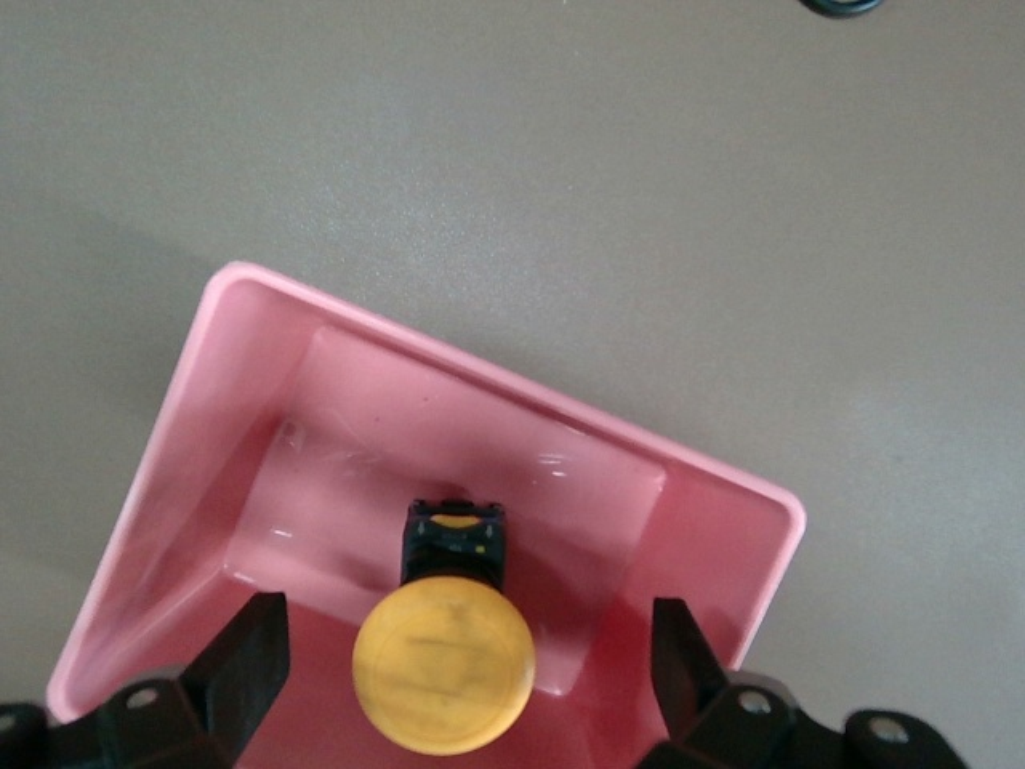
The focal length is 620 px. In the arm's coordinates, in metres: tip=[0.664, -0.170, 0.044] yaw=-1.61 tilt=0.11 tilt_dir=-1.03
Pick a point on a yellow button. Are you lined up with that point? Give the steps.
Yellow button: at (446, 657)
Where the gripper would land: (475, 612)
Offset right in the picture ≈ -0.007 m
Offset up in the picture ≈ 0.007 m (measured parallel to the ground, though from here the point appears below the landing spot)
Picture right, in the arm's axes = (cos(yaw), sin(yaw)) = (cos(-1.61), sin(-1.61)) = (-0.039, -0.999)
Picture up, in the arm's axes = (-sin(yaw), cos(yaw)) = (0.999, -0.039)
Move = offset right · picture right + offset up · picture up = -0.007 · (-0.039, -0.999) + 0.007 · (0.999, -0.039) = (0.007, 0.007) m
New position = tip + move = (0.664, -0.170) + (0.007, 0.007) = (0.671, -0.163) m
Length of the move = √(0.007² + 0.007²) = 0.010 m
Lined up (within 0.02 m)? 0.010 < 0.02, so yes
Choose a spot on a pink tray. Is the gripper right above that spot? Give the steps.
Pink tray: at (192, 402)
Where the gripper would land: (475, 612)
Offset right in the picture ≈ -0.061 m
Offset up in the picture ≈ 0.059 m
Picture right, in the arm's axes = (cos(yaw), sin(yaw)) = (cos(-1.61), sin(-1.61)) = (-0.039, -0.999)
Picture up, in the arm's axes = (-sin(yaw), cos(yaw)) = (0.999, -0.039)
Move = offset right · picture right + offset up · picture up = -0.061 · (-0.039, -0.999) + 0.059 · (0.999, -0.039) = (0.061, 0.059) m
New position = tip + move = (0.664, -0.170) + (0.061, 0.059) = (0.725, -0.111) m
Length of the move = √(0.061² + 0.059²) = 0.085 m
Lined up (within 0.02 m)? 0.085 ≥ 0.02, so no
